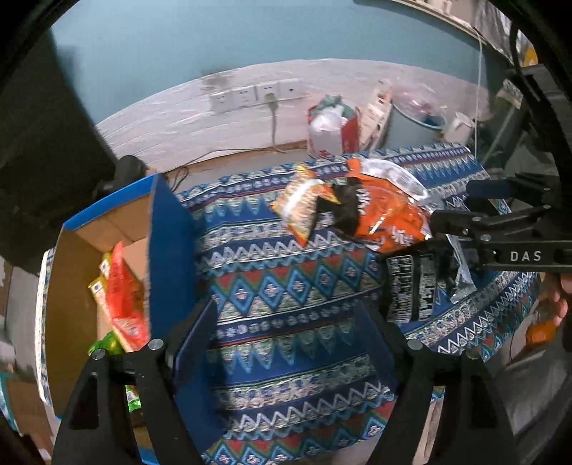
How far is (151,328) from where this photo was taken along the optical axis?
13.8cm

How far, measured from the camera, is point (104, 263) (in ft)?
0.878

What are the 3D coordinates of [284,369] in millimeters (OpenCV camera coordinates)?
(0, 141, 212)

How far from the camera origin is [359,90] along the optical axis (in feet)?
2.255

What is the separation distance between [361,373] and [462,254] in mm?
203

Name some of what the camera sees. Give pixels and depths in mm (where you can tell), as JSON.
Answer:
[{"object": "yellow pack", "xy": [98, 290], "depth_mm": 241}, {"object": "black packet", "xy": [411, 286], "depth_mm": 218}, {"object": "orange chip bag", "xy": [390, 222], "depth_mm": 249}, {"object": "green bag", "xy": [107, 343]}, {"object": "big cardboard box", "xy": [168, 250], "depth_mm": 209}, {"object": "red snack bag", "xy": [123, 297], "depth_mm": 174}]

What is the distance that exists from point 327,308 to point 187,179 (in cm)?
87.7

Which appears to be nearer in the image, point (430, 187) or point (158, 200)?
point (158, 200)

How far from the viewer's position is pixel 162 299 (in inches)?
6.66

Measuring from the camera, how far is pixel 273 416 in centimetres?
18.0

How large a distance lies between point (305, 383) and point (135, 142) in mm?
997

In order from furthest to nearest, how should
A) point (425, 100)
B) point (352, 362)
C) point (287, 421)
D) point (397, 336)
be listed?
1. point (425, 100)
2. point (352, 362)
3. point (287, 421)
4. point (397, 336)

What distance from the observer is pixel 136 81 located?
0.481 meters

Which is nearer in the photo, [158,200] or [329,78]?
[158,200]

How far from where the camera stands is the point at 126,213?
254mm

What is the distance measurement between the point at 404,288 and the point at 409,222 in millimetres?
82

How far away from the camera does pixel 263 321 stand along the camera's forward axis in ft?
0.787

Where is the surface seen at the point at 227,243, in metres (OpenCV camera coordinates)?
(-0.075, 0.003, 0.281)
